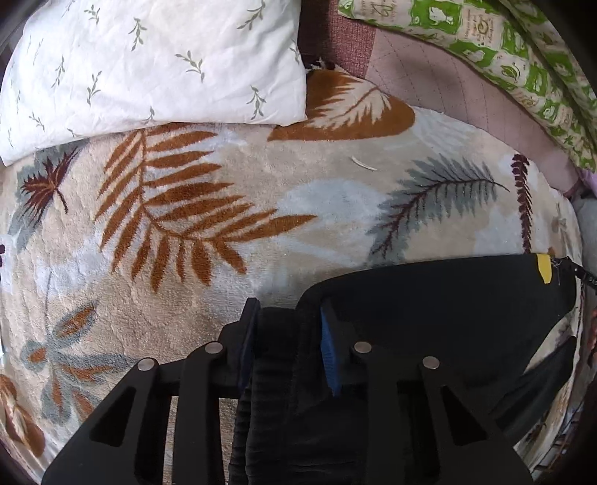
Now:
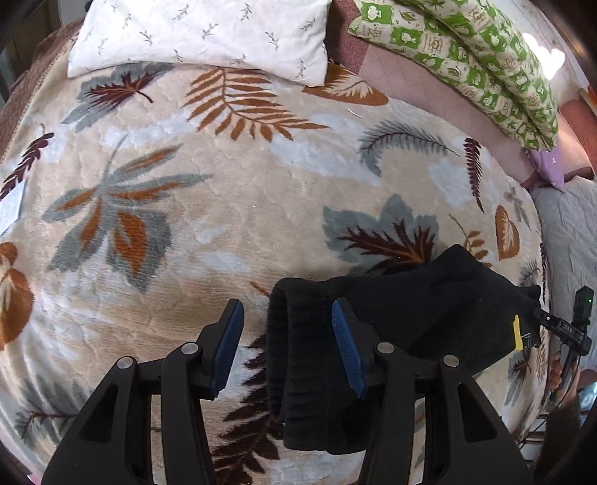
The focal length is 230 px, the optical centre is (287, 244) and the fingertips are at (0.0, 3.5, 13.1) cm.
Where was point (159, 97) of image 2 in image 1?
[73, 200]
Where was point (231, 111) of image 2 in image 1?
[150, 223]
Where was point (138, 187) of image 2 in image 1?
[75, 362]
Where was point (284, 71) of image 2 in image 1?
[226, 114]
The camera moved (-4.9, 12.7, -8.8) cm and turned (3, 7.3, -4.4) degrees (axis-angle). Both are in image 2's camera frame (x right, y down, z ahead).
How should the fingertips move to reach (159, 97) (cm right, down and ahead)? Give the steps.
Same point in image 1: (73, 200)
Lens distortion: too large to triangulate
Depth by eye ≈ 19.8 cm
Right of the camera ≈ -15.1 cm
Down from the camera ≈ -17.4 cm
Offset = (right, down, depth) - fingertips = (-15.1, -17.4, 19.8) - (0.0, 3.5, 13.1) = (-15.1, -20.9, 6.7) cm
Between the fingers? no
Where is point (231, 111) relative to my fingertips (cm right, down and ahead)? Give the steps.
Same point in image 1: (150, 223)
Lens distortion: large, but it has little effect on this depth
Without the rotation = (150, 223) rotated by (-3, -7.3, 4.4) degrees = (109, 221)
Parallax in x = 109 - 231 = -122 px
Pixels from centre = 109 - 287 = -178 px
Depth = (focal length · move right - pixels from centre · move ahead) / parallax = (230 · (-4.9) - (-178) · (-8.8)) / (-122) = (-1127 - 1566.4) / (-122) = -2693.4 / (-122) = 22.1 cm
Right of the camera ≈ -6.2 cm
Down from the camera ≈ -14.9 cm
Offset = (right, down, depth) - fingertips = (-6.2, -14.9, 22.1) - (0.0, 3.5, 13.1) = (-6.2, -18.4, 9.0) cm
Between the fingers? no
